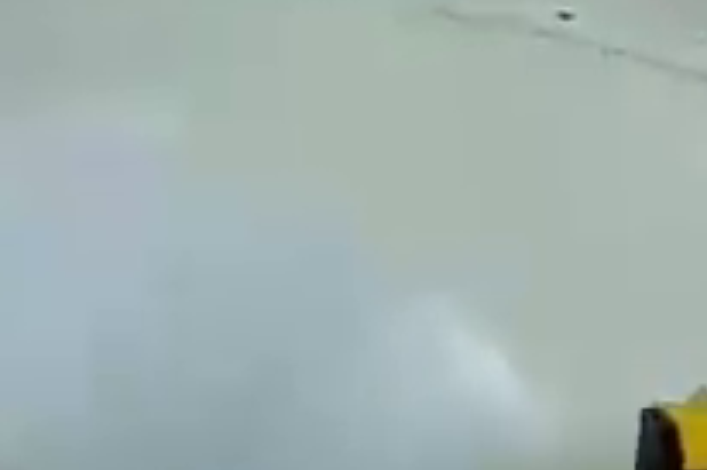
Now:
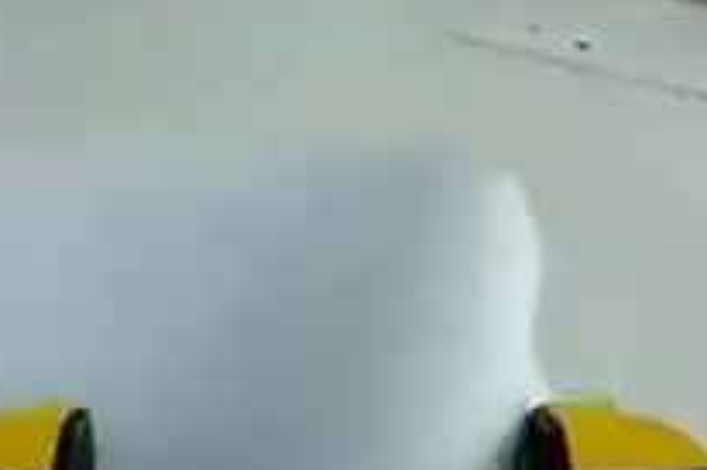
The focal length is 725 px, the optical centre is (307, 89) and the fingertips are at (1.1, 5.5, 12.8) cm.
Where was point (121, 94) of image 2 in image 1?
[92, 77]
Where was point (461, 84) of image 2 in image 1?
[434, 60]
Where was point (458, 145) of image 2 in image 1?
[430, 128]
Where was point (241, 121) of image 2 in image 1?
[209, 105]
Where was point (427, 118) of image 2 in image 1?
[402, 98]
